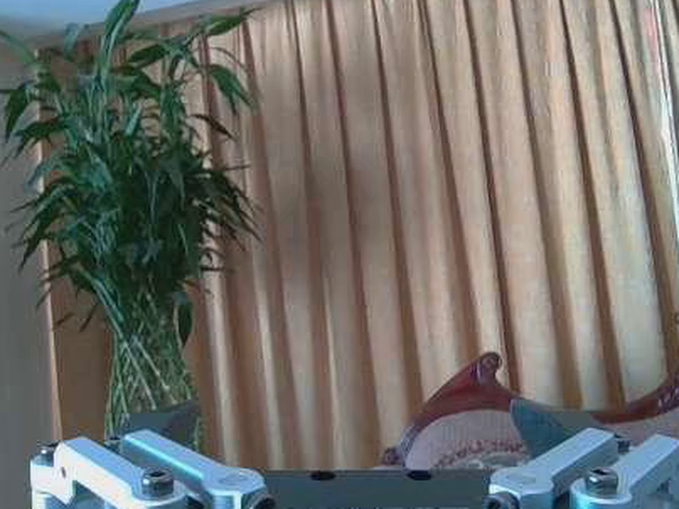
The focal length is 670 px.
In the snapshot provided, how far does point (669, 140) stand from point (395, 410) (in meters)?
1.396

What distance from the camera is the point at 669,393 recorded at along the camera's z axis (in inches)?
72.60

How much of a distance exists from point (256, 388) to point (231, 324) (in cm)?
27.6

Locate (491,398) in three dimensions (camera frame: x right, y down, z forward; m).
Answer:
(0.439, 0.419, 1.935)

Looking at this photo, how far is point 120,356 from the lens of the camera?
198.7 cm

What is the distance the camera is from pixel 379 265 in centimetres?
258.2

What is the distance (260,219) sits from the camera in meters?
2.673

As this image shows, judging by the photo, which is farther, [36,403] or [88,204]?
[36,403]

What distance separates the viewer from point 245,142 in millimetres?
2709

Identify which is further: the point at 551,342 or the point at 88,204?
the point at 551,342

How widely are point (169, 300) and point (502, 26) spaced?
160.1 cm

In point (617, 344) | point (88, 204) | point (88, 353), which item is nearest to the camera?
point (88, 204)

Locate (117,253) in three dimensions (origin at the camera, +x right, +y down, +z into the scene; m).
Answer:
(-0.657, -0.002, 1.942)

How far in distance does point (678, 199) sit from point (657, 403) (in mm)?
855

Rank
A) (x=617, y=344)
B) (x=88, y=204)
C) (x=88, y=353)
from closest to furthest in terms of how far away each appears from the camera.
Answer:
(x=88, y=204) → (x=617, y=344) → (x=88, y=353)

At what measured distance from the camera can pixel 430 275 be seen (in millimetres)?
2537

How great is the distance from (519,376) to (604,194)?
2.379ft

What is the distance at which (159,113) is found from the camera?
2155 millimetres

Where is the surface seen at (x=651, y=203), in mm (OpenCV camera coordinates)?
(1103, -182, 2375)

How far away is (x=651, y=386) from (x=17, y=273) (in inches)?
95.67

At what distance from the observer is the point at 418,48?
2.592 m

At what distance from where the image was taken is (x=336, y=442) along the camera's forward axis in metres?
2.591
